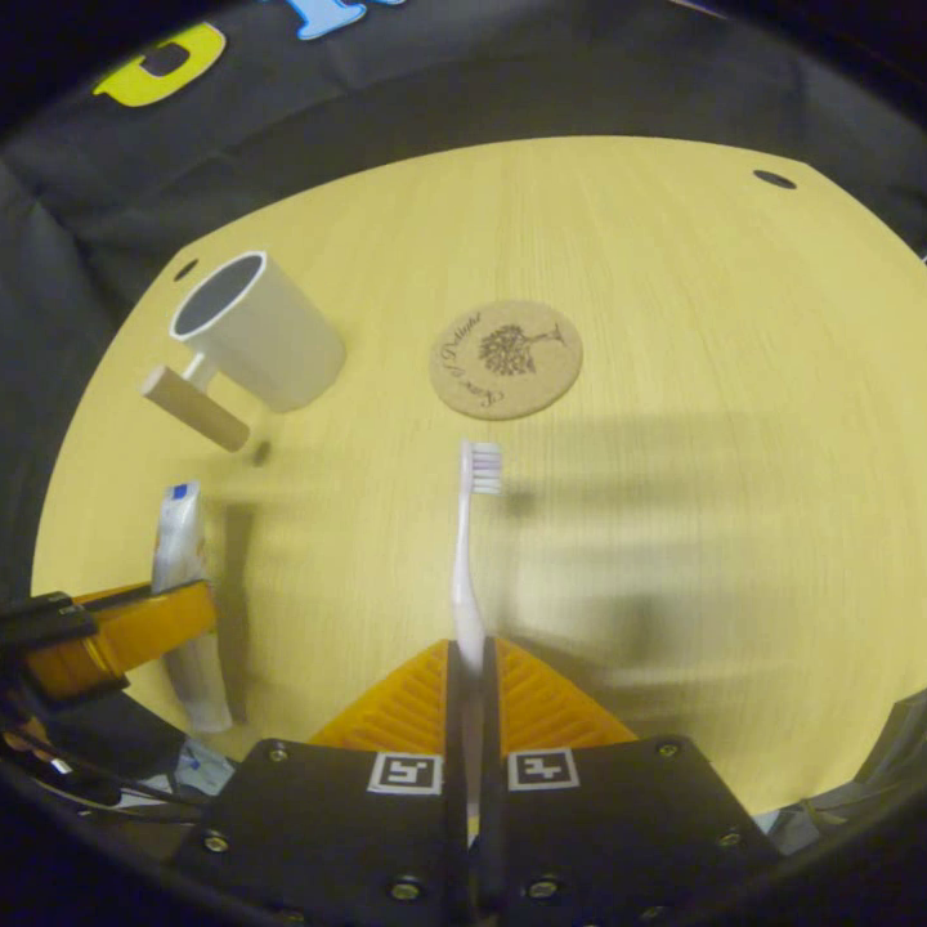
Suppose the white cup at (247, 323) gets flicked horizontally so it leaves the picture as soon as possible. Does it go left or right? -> left
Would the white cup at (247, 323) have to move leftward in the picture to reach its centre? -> no
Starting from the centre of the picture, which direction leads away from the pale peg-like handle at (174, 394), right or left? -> right
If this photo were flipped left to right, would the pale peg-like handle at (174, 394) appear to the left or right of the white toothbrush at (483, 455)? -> right
